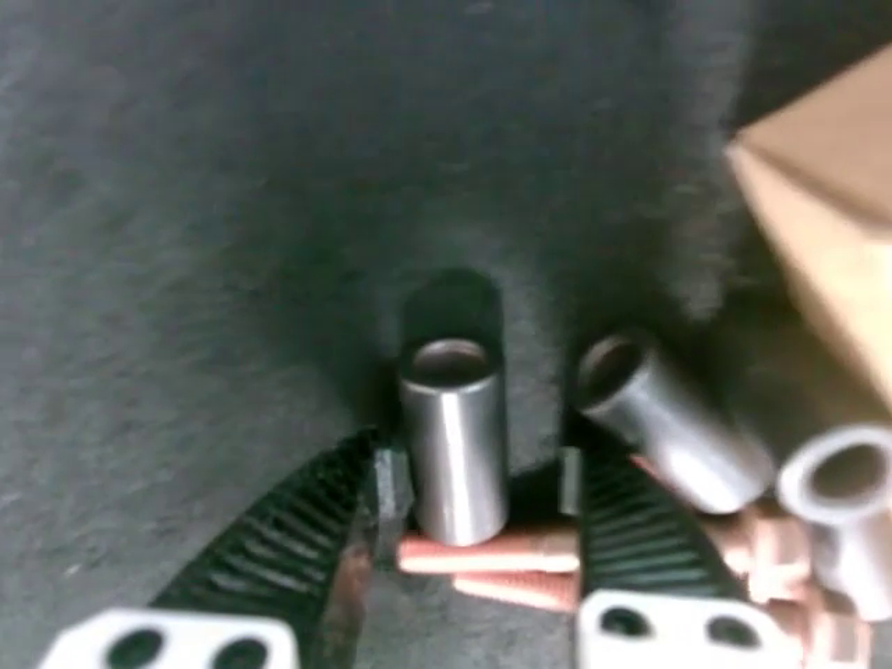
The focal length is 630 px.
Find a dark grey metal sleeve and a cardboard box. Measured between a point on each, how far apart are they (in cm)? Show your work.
Dark grey metal sleeve: pixel (450, 377), depth ≈ 9.9 cm
Cardboard box: pixel (813, 166), depth ≈ 8.7 cm
Difference in the image plane ≈ 5.9 cm
Depth difference = 9.9 - 8.7 = 1.2 cm
Total distance = sqrt(difference in the image plane^2 + depth difference^2) = sqrt(5.9^2 + 1.2^2) = 6.0 cm
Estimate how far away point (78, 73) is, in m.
0.09
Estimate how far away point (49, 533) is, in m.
0.14
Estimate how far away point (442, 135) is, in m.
0.09
